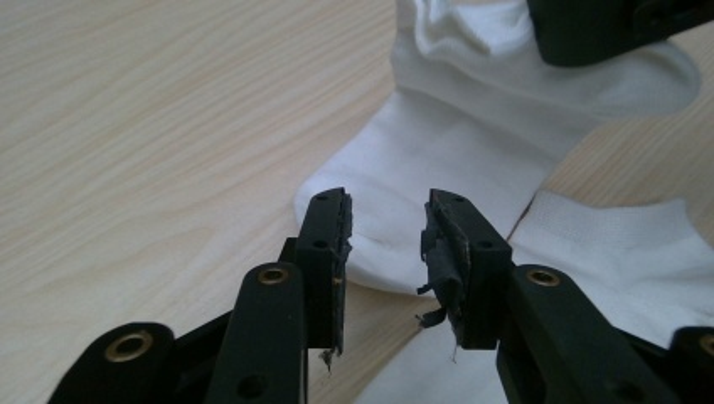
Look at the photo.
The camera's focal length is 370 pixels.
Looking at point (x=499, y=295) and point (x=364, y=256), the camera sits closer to point (x=499, y=295).
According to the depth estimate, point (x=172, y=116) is 7.5 inches from the camera.
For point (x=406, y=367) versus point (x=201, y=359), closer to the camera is point (x=201, y=359).
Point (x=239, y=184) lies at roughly 6.6 inches from the camera.
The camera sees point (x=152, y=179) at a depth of 6.7 inches.
